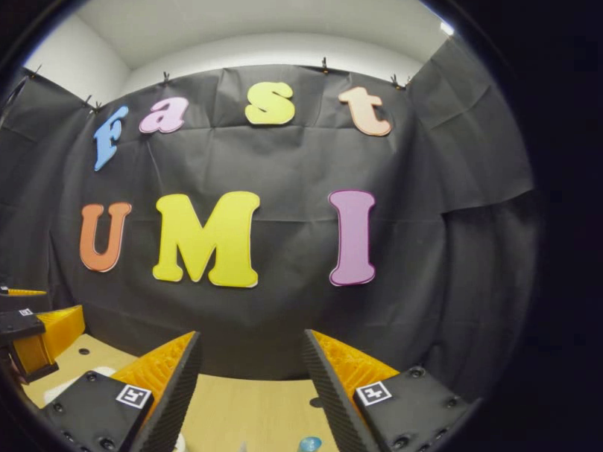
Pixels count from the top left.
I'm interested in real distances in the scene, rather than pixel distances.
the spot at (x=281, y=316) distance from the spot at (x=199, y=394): 38.5 centimeters
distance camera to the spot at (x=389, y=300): 74.8 centimeters
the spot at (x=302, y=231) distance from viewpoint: 74.2 centimeters
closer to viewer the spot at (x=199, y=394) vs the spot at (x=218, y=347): the spot at (x=199, y=394)
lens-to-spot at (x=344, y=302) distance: 72.1 centimeters
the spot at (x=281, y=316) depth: 68.6 centimeters
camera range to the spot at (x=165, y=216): 75.2 centimeters
